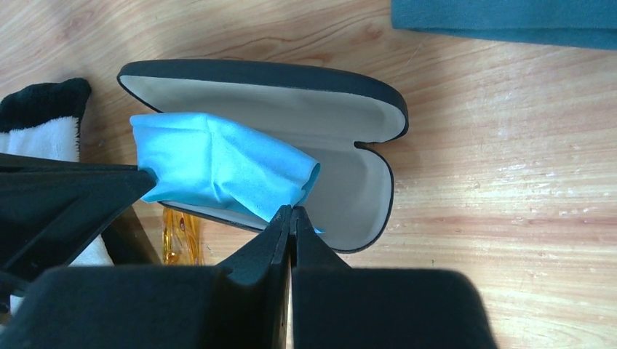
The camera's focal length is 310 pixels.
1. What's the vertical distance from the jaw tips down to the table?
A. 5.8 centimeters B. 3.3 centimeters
A
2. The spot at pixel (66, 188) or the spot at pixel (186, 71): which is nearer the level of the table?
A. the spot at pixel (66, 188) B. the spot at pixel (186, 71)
B
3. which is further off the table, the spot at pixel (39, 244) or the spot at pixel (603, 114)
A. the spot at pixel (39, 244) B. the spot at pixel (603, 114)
A
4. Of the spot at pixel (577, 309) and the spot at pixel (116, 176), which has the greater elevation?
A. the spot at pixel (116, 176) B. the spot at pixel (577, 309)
A
